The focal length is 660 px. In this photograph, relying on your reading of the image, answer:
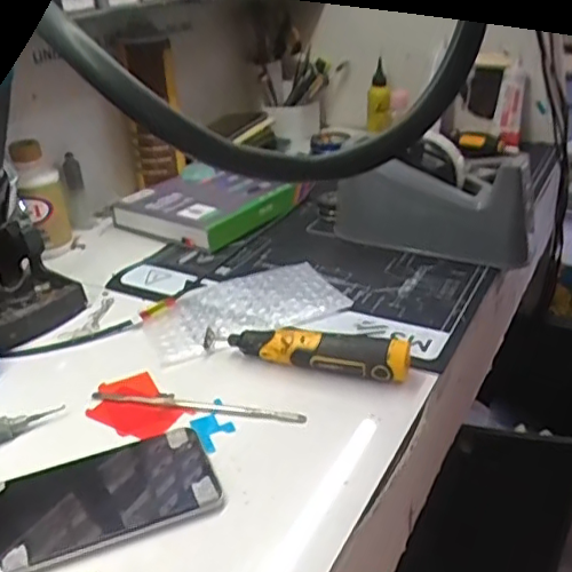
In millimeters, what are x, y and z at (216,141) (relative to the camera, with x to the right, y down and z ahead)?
(-38, -79, 359)

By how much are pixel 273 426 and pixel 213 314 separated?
0.16 meters

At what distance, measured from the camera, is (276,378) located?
20.27 inches

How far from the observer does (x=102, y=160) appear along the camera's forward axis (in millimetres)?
857

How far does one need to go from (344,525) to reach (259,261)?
1.184 feet

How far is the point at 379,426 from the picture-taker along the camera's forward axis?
1.499 ft

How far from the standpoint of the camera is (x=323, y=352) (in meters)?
0.51

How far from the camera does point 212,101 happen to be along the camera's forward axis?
1.26 meters

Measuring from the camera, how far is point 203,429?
1.527 feet

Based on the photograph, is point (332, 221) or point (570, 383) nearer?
point (332, 221)

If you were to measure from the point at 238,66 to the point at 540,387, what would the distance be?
800 mm

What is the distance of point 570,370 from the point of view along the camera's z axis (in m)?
1.18

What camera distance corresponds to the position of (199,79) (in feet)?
4.12

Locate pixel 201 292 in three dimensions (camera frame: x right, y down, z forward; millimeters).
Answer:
(-80, 6, 628)

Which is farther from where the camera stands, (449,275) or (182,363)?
(449,275)

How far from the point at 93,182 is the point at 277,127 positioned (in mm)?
387

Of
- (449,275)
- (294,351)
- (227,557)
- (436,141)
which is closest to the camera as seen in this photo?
(227,557)

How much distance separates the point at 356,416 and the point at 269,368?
8.7cm

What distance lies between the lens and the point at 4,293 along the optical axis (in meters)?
0.60

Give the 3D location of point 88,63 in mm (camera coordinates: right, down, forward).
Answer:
(-107, -121, 357)

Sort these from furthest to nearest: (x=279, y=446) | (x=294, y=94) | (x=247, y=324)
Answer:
(x=294, y=94)
(x=247, y=324)
(x=279, y=446)

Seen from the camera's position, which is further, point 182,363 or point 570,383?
point 570,383

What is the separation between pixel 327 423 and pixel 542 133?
0.92 meters
